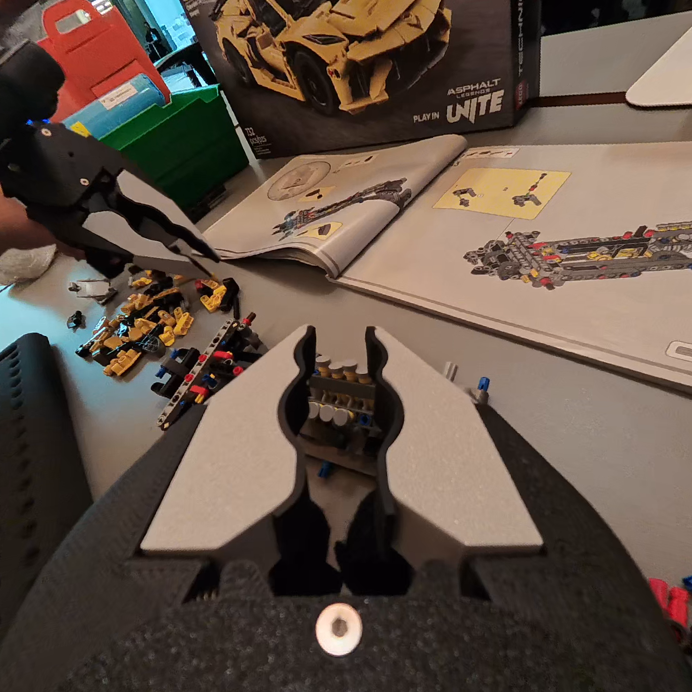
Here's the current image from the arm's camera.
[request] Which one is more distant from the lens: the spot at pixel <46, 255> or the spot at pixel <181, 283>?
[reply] the spot at pixel <46, 255>
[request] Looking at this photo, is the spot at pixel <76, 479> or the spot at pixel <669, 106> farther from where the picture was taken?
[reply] the spot at pixel <669, 106>
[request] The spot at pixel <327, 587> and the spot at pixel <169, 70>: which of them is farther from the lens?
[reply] the spot at pixel <169, 70>
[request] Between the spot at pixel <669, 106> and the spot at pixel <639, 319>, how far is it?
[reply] about 22.7cm
